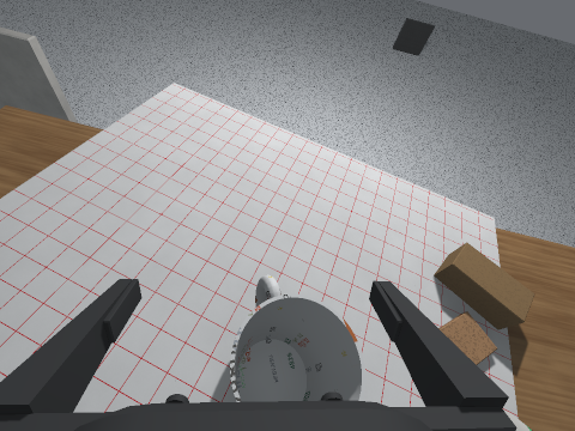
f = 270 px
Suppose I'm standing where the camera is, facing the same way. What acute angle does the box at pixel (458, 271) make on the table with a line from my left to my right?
45°
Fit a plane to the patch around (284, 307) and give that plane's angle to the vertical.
4°
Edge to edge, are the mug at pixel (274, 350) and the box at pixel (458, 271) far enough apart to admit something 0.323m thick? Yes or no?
no
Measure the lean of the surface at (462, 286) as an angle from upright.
0°
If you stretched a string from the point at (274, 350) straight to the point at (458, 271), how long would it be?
0.205m
